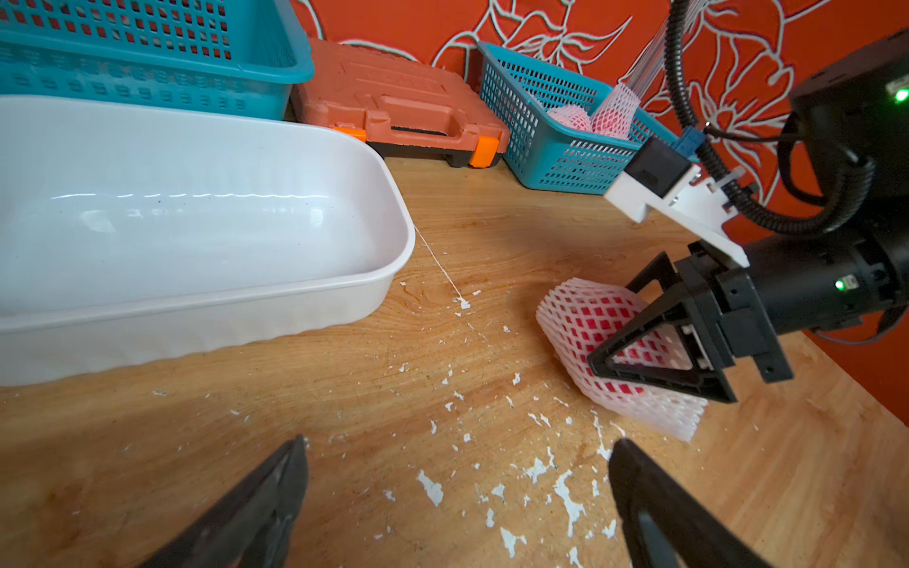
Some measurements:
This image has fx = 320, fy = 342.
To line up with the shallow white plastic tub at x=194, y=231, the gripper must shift left.
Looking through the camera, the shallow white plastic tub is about 24.0 cm away.
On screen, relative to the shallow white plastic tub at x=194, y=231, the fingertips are lower.
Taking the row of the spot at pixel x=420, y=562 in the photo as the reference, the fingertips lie above it.
